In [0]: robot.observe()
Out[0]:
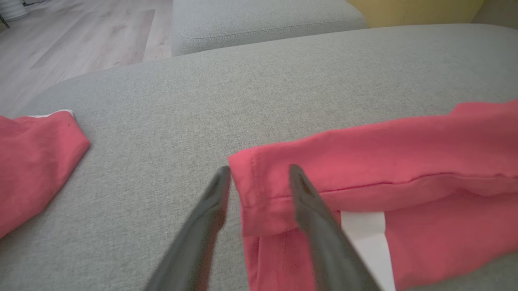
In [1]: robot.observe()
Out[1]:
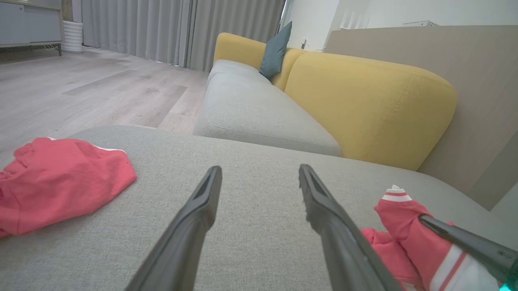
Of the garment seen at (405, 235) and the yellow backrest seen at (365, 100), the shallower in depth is the garment.
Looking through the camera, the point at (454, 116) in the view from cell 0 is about 125 millimeters away.
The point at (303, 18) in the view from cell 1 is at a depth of 2391 millimeters.
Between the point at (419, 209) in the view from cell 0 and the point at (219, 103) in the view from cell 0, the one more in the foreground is the point at (419, 209) in the view from cell 0.
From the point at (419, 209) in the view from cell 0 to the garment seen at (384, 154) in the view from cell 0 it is 50 millimeters.
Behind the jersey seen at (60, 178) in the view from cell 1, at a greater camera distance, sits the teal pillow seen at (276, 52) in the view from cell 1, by 1621 millimeters.
